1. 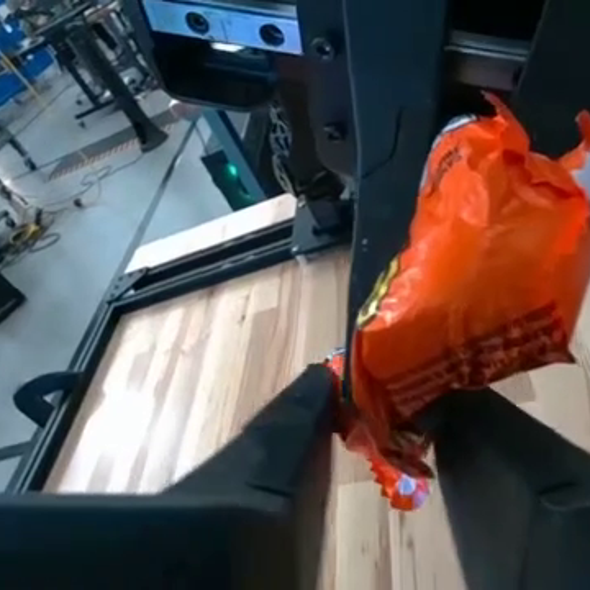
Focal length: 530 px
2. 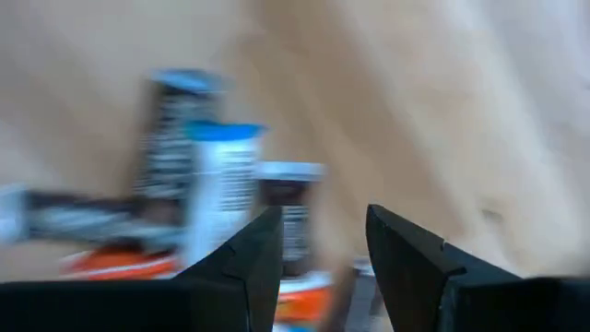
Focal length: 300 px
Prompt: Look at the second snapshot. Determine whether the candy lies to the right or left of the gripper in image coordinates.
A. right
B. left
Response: B

